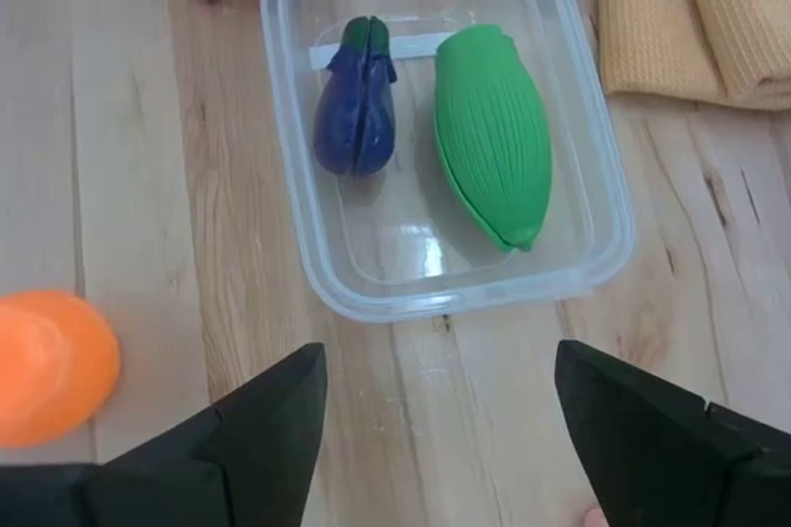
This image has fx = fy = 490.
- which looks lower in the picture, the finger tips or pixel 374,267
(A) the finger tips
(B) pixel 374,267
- (A)
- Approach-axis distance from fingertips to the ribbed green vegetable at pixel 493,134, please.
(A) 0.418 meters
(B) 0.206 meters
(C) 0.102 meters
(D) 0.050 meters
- (C)
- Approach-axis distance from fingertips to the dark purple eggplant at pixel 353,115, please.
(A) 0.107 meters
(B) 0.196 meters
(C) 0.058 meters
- (A)
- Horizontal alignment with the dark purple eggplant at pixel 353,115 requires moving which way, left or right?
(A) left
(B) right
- (A)
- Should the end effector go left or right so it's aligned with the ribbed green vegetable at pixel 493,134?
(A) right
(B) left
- (A)
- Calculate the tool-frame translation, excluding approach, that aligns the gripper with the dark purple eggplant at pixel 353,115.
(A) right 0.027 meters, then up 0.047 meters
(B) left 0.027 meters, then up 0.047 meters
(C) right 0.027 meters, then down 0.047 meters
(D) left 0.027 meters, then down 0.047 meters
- (B)
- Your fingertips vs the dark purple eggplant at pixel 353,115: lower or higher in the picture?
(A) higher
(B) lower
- (B)
